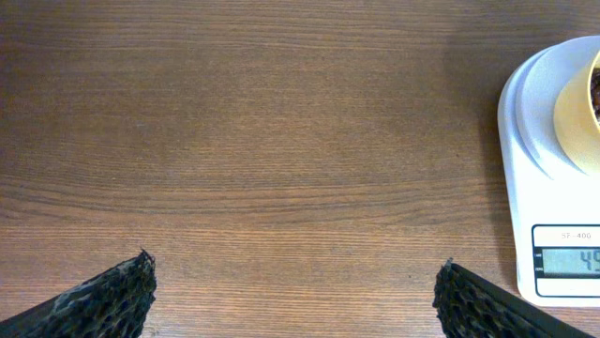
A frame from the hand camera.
Estimate the left/right move needed to align the gripper with the pale yellow bowl @ column 576, row 122. Use mm. Return JSON. Use signs: + is left.
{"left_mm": -200}
How far does the TCP still need to travel forward to reach the level of the pale yellow bowl @ column 576, row 122 in mm? Return JSON.
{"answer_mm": 141}
What about the white scale @ column 553, row 192, within 200 millimetres of the jaw tips? Return JSON.
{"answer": false}
